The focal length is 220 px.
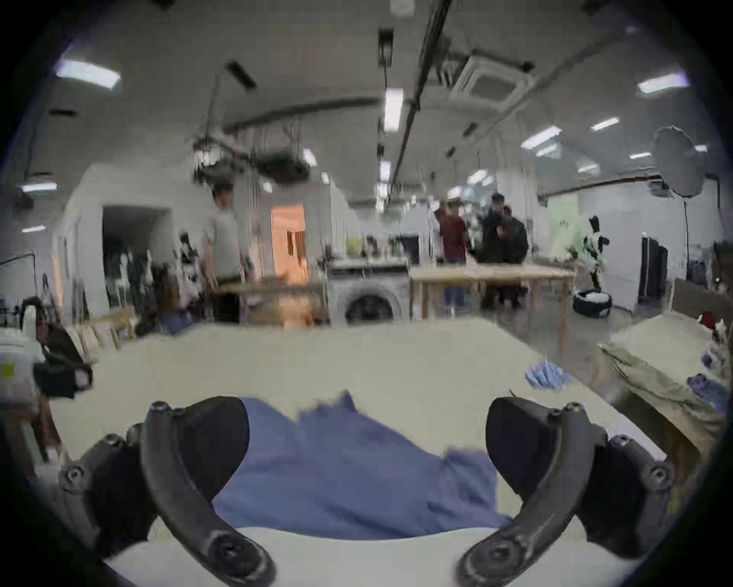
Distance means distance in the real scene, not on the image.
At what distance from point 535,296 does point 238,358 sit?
9.547 feet

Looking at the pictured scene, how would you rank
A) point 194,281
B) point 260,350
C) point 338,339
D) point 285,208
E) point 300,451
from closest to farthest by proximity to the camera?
1. point 300,451
2. point 260,350
3. point 338,339
4. point 194,281
5. point 285,208

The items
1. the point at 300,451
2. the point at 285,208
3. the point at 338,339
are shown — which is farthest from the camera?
the point at 285,208

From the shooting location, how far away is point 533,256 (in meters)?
3.402

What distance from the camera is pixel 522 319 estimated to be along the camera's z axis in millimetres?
2497

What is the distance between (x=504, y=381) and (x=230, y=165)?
6.651 m

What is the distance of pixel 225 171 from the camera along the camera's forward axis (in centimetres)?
423.0

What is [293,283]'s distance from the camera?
1.688 meters

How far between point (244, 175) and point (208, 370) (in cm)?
660.2

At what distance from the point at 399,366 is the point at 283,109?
15.210ft

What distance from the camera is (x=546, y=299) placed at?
3308 mm

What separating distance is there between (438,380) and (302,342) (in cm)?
62.8

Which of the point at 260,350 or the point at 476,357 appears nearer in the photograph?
the point at 476,357

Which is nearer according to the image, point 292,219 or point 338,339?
point 338,339

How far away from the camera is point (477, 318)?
3.632ft

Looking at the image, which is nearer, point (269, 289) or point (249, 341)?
point (249, 341)

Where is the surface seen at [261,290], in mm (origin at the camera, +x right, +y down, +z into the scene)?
(-819, -26, 1572)

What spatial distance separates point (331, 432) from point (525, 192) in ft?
23.634

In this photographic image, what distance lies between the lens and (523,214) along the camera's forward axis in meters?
4.915

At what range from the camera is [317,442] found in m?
0.379

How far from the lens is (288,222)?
6280mm

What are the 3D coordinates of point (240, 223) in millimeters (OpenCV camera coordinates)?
(-3648, -2044, 5410)

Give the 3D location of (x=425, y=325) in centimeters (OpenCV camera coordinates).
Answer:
(30.7, 16.2, 109.7)
